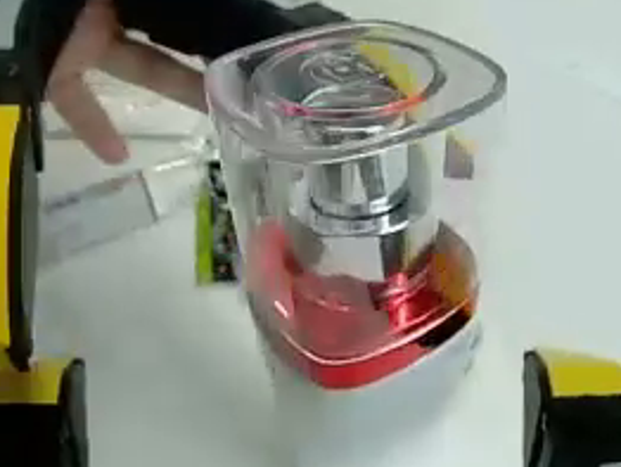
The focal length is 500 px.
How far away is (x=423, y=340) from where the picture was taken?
0.08m

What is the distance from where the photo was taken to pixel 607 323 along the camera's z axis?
21.7 cm

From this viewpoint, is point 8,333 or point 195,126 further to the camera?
point 195,126

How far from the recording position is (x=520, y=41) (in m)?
0.49

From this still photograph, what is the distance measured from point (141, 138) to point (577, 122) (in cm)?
35.8

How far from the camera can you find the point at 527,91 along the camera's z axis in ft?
1.31

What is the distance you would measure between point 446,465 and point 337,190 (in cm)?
15.9

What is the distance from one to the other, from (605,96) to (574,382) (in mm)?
386

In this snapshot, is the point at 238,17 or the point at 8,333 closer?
the point at 8,333

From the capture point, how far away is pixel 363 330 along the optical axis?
0.261ft

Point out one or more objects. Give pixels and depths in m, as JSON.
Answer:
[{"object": "flat pale strip", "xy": [112, 212], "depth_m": 0.292}]

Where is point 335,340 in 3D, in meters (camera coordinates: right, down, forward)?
(0.004, 0.017, 0.080)

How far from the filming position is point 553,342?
21.6 cm

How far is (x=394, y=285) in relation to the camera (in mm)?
78

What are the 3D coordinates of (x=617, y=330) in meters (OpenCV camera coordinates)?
(0.149, 0.054, 0.212)

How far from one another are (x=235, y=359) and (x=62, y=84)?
14.3cm

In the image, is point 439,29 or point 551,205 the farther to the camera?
point 439,29

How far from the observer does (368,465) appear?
4.34 inches
